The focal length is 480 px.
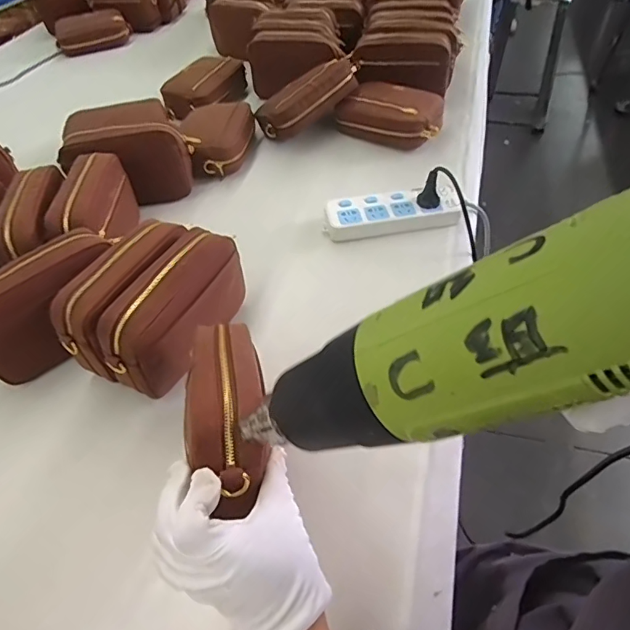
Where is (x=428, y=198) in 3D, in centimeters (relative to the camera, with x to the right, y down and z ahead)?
(16.7, -17.1, 70.2)

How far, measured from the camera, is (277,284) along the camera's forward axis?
0.66m

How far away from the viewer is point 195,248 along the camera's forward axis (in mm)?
532

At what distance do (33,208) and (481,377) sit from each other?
61.6cm

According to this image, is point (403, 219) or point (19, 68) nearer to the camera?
point (403, 219)

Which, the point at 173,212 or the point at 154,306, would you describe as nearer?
the point at 154,306

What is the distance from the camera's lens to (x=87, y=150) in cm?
70.1

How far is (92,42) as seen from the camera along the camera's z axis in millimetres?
1248

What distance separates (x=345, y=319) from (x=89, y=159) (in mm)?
420

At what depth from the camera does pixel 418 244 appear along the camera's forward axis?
0.70 m

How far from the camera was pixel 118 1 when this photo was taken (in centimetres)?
125.2

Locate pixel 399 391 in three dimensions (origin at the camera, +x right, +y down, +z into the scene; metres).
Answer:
(0.038, 0.034, 0.215)

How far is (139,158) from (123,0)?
80.9 cm

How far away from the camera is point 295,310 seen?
2.162ft

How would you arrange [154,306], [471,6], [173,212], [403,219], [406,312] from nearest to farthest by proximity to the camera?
[406,312], [154,306], [403,219], [173,212], [471,6]

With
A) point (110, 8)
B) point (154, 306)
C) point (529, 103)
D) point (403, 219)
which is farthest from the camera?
point (529, 103)

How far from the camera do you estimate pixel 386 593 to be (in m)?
0.41

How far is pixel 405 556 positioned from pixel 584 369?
315 mm

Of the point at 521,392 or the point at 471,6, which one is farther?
the point at 471,6

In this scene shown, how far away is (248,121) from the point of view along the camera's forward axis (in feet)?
2.85

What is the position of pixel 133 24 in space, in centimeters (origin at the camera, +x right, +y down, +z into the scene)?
(-48.8, -78.0, 128.4)

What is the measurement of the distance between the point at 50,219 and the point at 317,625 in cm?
53.9

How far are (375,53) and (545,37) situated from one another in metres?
1.43
